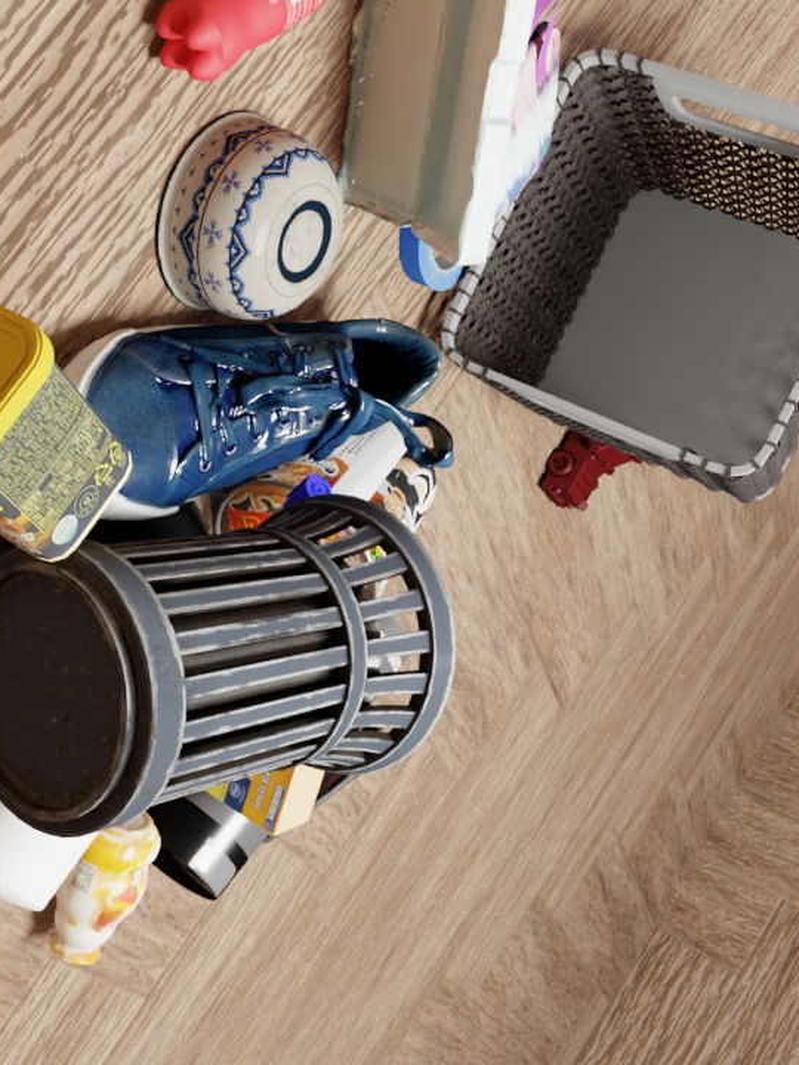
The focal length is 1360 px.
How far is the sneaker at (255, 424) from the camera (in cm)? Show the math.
Edges: (95, 415), (440, 353)
Physical span across the line of sight ~ 19.7 cm
Apparent span = sqrt((440 - 95)**2 + (415 - 353)**2) = 351 px
Depth = focal length * physical span / apparent span = 1360 * 19.7 / 351 = 76.3 cm
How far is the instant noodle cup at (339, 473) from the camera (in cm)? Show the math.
Edges: (219, 498), (436, 495)
Physical span across the line of sight ~ 14.6 cm
Apparent span = sqrt((436 - 219)**2 + (498 - 495)**2) = 217 px
Depth = focal length * physical span / apparent span = 1360 * 14.6 / 217 = 91.5 cm
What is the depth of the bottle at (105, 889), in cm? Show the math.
Edges: (151, 818), (58, 956)
Physical span across the line of sight ~ 11.2 cm
Apparent span = sqrt((151 - 58)**2 + (956 - 818)**2) = 166 px
Depth = focal length * physical span / apparent span = 1360 * 11.2 / 166 = 91.8 cm
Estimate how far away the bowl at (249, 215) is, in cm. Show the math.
Edges: (249, 111), (249, 320)
Physical span across the line of sight ~ 11.8 cm
Apparent span = 320 - 111 = 209 px
Depth = focal length * physical span / apparent span = 1360 * 11.8 / 209 = 76.8 cm
